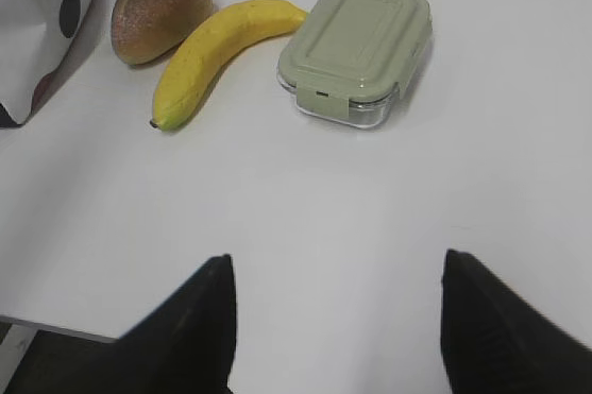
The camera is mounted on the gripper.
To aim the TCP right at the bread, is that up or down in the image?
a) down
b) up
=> b)
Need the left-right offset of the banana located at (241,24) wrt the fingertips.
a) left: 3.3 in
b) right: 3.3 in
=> a)
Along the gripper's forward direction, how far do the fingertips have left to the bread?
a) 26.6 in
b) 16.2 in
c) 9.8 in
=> b)
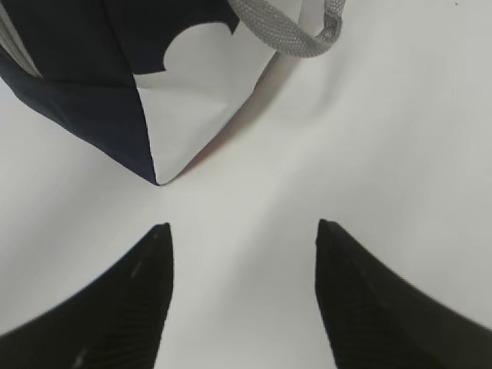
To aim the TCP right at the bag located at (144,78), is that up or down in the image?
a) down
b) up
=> b)
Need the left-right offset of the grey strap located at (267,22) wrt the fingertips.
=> Right: 0.5 in
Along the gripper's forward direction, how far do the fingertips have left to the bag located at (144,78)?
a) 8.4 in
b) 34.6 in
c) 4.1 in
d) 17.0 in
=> c)
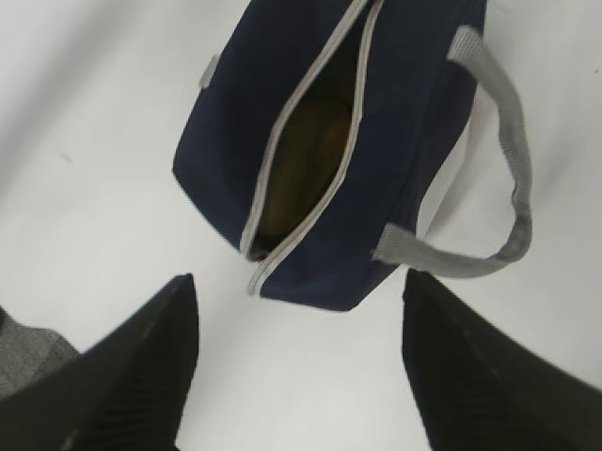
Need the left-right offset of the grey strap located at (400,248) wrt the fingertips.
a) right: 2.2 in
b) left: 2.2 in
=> a)
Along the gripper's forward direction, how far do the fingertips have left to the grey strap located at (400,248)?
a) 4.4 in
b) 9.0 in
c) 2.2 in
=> a)
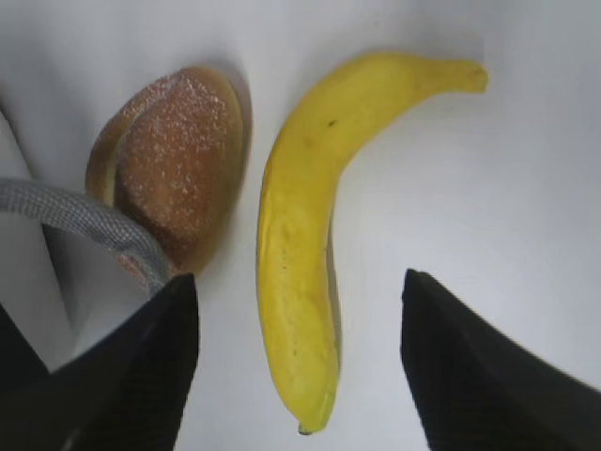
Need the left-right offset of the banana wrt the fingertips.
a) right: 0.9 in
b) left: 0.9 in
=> a)
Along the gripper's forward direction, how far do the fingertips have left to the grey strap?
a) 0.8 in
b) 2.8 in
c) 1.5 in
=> b)
